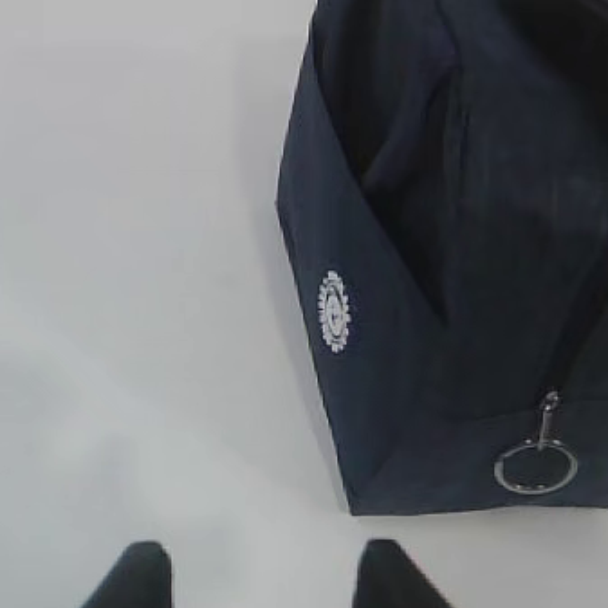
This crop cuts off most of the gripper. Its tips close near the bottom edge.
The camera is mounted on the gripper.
Question: find the forward offset of the little round white logo from the fingertips along the gripper's axis
Measure in mm.
Answer: 243

Question: For alignment with the little round white logo, what lateral step should the arm take? Measure in mm. Use signs: + is left.
Answer: -33

